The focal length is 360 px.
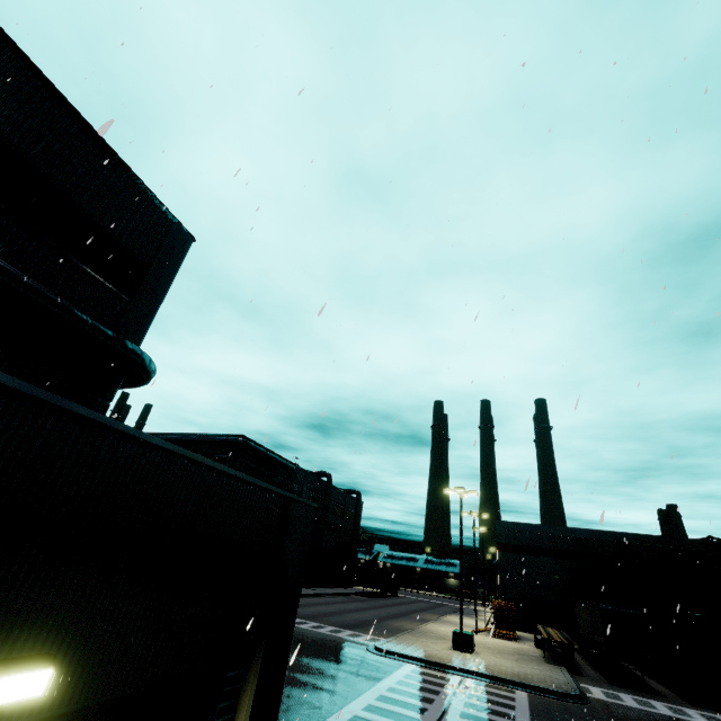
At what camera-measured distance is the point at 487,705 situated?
14.6m

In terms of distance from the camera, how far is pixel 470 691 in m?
16.2

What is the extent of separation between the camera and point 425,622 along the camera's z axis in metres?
36.7

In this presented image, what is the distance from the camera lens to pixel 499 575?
4175 cm

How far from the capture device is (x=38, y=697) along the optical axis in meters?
3.18

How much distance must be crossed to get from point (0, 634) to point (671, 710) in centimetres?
2854

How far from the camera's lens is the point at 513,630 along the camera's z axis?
32.7 m

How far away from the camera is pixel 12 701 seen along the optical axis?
2939 millimetres

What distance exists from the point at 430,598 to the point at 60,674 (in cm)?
8561

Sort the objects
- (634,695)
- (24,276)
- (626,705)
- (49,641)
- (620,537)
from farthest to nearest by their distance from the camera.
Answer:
(620,537) → (634,695) → (626,705) → (24,276) → (49,641)

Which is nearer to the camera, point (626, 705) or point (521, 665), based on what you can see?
point (626, 705)

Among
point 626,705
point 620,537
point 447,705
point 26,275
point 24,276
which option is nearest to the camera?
point 24,276

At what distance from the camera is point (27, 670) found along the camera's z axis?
2971mm

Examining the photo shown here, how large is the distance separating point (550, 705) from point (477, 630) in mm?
17644

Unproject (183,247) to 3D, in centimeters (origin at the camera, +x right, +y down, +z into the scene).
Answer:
(-722, -461, 1467)

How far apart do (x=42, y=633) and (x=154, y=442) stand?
182 centimetres

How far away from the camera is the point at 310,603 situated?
37.7 metres

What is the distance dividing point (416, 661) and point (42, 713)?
21901 mm

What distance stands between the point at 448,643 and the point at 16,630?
97.4 feet

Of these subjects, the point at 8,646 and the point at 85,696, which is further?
the point at 85,696

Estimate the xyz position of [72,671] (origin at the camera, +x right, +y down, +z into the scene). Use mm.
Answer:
(-2737, 2962, 3428)

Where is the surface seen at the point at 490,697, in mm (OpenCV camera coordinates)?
(5657, 14668, 15672)

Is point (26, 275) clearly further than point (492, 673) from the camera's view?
No
